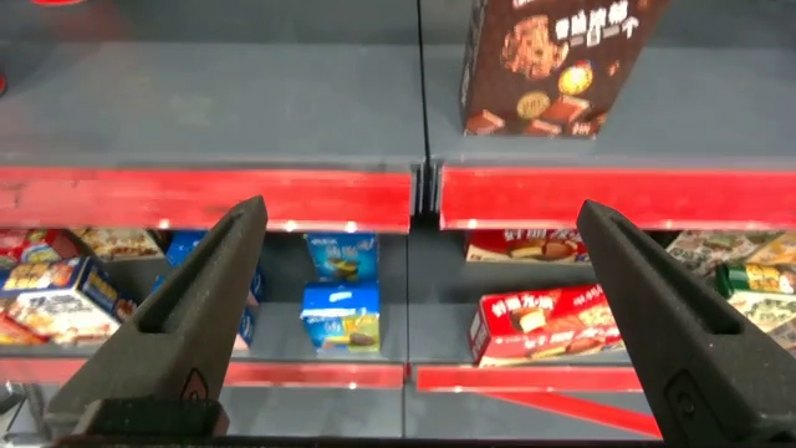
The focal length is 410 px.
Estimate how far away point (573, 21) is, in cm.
21.4
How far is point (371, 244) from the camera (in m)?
0.579
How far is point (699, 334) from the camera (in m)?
0.077
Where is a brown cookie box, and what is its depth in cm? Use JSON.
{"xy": [554, 49], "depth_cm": 22.6}
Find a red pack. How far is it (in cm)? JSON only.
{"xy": [42, 244], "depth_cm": 60.0}
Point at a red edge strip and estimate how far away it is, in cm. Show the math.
Location: (667, 198)
Edges: (442, 197), (779, 197)
Size in the image = 779 - 442 = 337 px
Actual size ~ 22.9 cm
Distance = focal length * actual size / size in the image = 410 * 22.9 / 337 = 27.9 cm
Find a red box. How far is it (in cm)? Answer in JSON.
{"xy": [531, 325], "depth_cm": 52.7}
